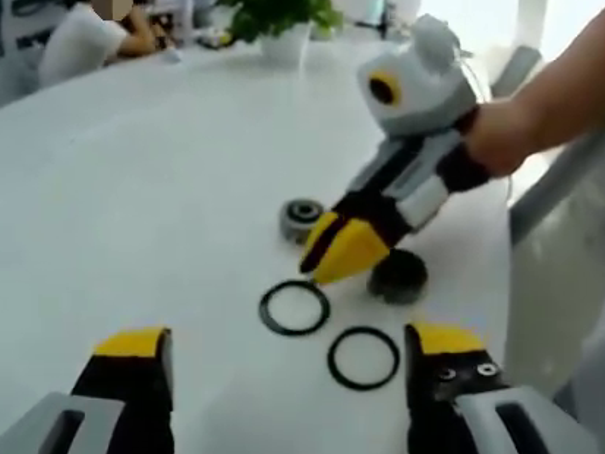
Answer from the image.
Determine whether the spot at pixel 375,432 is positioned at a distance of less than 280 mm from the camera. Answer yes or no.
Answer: yes
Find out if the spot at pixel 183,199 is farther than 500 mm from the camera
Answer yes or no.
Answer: no
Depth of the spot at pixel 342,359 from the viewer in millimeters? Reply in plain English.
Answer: In camera coordinates, the spot at pixel 342,359 has a depth of 183 mm.
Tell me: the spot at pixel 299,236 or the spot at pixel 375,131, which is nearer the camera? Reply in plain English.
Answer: Between the spot at pixel 299,236 and the spot at pixel 375,131, the one closer to the camera is the spot at pixel 299,236.
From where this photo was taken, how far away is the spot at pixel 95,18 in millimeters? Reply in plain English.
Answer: The range from the camera to the spot at pixel 95,18 is 804 mm.
